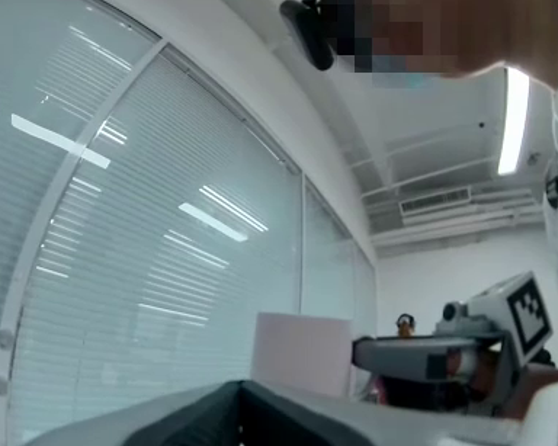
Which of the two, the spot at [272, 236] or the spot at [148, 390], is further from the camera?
the spot at [272, 236]
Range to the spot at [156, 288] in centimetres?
55.1 centimeters
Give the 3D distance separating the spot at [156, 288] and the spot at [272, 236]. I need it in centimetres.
71.7 centimeters
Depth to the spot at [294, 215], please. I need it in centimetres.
145.9 centimeters
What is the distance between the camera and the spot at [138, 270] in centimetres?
52.1 centimeters
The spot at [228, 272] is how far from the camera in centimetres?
83.4 centimeters
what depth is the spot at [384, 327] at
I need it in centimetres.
306.0 centimeters
